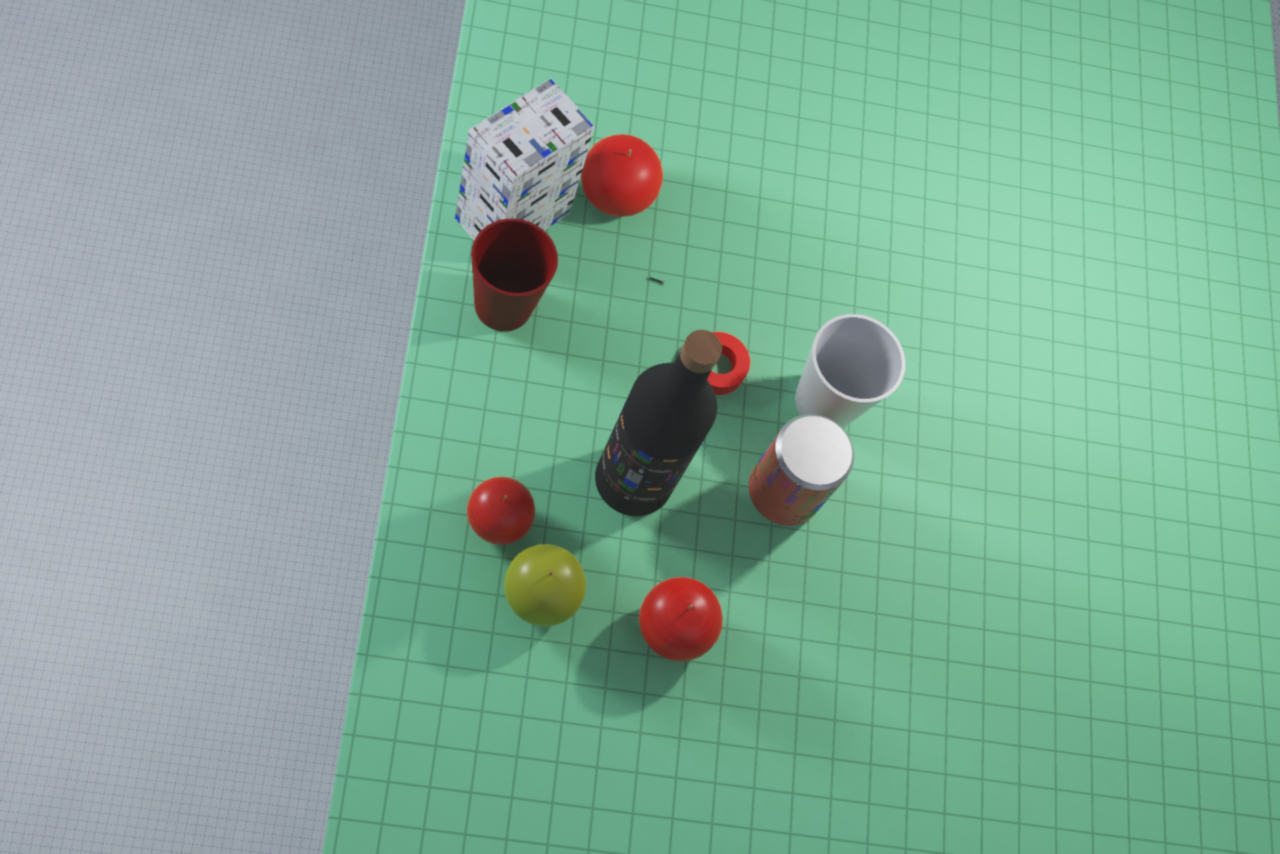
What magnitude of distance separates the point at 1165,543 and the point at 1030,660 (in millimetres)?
201

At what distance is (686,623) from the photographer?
4.671 ft

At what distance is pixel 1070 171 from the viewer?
1770 millimetres

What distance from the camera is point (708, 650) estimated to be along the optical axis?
145.0 cm

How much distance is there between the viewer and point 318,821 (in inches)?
89.24

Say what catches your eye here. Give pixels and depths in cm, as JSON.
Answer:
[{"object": "can", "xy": [801, 469], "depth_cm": 145.4}, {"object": "bottle", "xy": [660, 429], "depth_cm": 134.6}]

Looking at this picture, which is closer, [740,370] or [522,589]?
[522,589]

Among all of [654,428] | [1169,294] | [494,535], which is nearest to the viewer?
[654,428]

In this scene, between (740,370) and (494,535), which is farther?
(740,370)

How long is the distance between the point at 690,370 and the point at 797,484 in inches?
8.91

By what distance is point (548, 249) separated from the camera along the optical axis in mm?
1511

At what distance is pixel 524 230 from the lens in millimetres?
1515

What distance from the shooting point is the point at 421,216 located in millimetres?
2653

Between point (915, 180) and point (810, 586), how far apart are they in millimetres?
477

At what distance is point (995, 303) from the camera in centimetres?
168.9

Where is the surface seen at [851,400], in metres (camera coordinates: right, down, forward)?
(0.195, -0.024, 1.493)

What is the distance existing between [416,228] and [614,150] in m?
1.112

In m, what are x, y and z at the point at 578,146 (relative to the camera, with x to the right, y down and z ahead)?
(-0.057, -0.260, 1.497)
